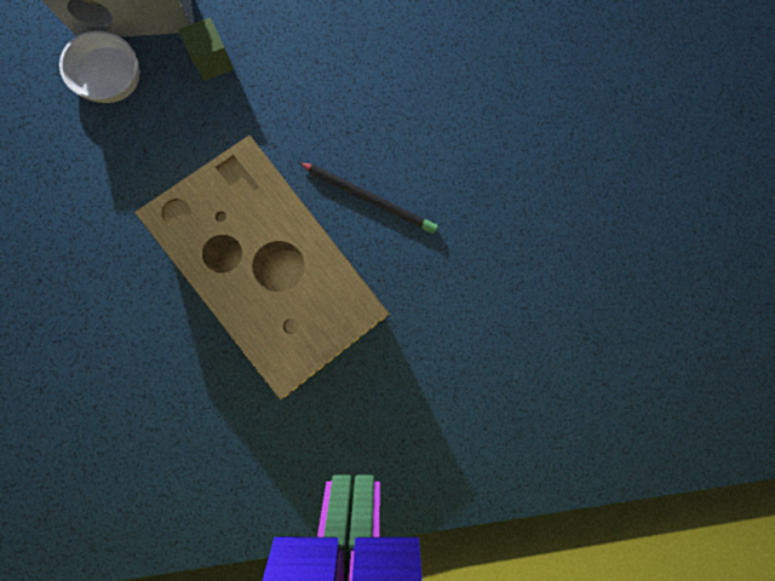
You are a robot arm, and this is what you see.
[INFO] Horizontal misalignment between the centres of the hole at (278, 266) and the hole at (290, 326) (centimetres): 4.6 cm
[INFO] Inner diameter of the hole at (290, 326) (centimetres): 1.1 cm
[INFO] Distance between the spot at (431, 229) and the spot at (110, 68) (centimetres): 30.7 cm
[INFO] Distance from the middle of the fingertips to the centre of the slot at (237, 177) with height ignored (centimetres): 19.1 cm
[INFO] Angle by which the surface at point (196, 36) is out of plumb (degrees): 90°
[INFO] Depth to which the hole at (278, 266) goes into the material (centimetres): 3.5 cm
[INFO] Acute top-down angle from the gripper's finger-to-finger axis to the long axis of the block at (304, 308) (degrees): 51°
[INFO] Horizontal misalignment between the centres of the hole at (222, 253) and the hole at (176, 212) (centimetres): 4.5 cm
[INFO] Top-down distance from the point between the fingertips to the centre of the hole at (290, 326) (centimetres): 7.3 cm
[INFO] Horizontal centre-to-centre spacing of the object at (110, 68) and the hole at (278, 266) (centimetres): 22.9 cm
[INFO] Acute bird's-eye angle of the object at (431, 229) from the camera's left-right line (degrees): 25°
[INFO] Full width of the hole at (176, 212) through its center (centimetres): 2.1 cm
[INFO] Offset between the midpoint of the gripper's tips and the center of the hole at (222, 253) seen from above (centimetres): 14.7 cm
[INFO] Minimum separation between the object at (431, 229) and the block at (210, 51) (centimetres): 10.4 cm
